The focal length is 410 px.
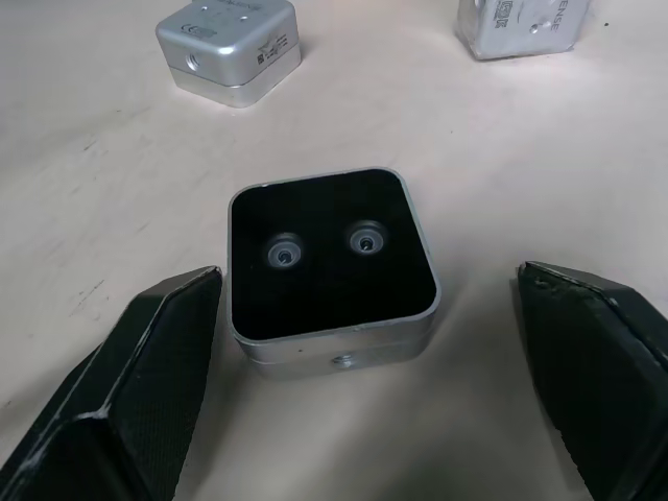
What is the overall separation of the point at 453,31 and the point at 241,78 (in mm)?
101

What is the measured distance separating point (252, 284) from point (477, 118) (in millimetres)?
106

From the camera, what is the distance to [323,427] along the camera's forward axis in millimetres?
89

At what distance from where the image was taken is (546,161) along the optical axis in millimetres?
132

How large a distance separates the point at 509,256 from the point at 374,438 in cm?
6.0

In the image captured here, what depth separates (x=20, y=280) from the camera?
11.9 cm

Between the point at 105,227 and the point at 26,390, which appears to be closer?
the point at 26,390

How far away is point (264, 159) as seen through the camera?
0.471 ft

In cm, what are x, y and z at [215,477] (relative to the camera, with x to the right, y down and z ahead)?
(-2.3, 4.7, 8.5)

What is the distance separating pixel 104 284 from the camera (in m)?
0.116

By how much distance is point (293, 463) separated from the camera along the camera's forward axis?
0.085 metres

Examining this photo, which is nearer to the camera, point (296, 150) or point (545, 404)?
point (545, 404)

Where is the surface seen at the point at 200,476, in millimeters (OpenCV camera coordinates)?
(-26, 47, 85)

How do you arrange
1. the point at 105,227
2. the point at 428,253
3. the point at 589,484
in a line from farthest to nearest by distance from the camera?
the point at 105,227 > the point at 428,253 > the point at 589,484

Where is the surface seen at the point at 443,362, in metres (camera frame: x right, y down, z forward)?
(0.027, 0.026, 0.096)

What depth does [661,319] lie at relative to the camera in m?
0.064

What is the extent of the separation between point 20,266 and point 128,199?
1.44 inches

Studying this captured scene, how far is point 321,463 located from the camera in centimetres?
8.5

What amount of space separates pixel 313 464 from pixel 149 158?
4.62 inches

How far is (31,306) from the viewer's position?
0.113 meters

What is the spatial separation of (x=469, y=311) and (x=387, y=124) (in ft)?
0.256

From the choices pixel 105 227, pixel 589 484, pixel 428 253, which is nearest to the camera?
pixel 589 484

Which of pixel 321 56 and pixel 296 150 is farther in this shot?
pixel 321 56
